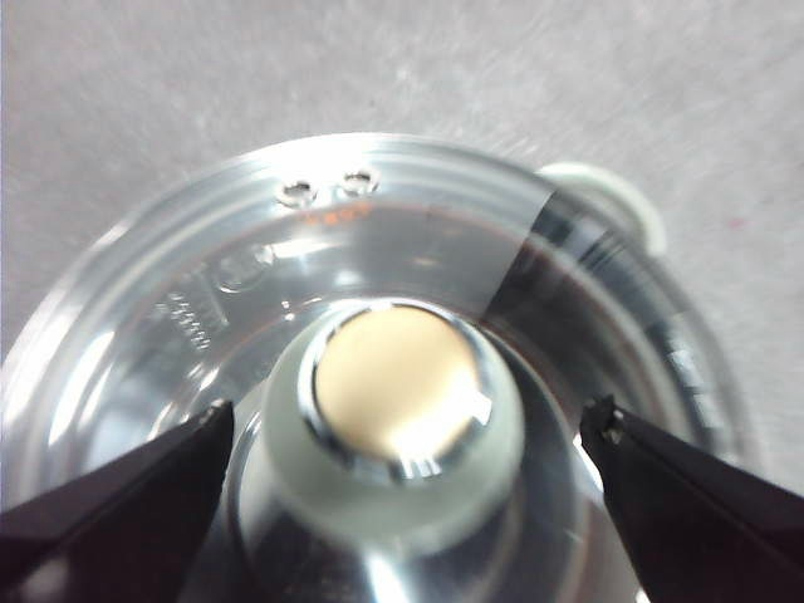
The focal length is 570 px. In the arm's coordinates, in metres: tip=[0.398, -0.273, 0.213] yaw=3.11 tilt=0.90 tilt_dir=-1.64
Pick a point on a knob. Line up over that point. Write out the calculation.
Knob: at (398, 421)
Going straight down, the gripper lands at: (410, 421)
Gap right in the image: about -0.003 m
Gap up in the image: about 0.000 m
Image right, in the arm's axes = (cos(yaw), sin(yaw)) = (cos(3.11), sin(3.11)) = (-1.000, 0.032)
Image up, in the arm's axes = (-sin(yaw), cos(yaw)) = (-0.032, -1.000)
Move = gap right * image right + gap up * image up = -0.003 * (-1.000, 0.032) + 0.000 * (-0.032, -1.000) = (0.003, 0.000) m
Target = tip + move = (0.398, -0.273) + (0.003, 0.000) = (0.401, -0.273) m
Distance to move = sqrt(0.003^2 + 0.000^2) = 0.003 m
Lined up before moving (within 0.02 m)? 0.003 < 0.02, so yes
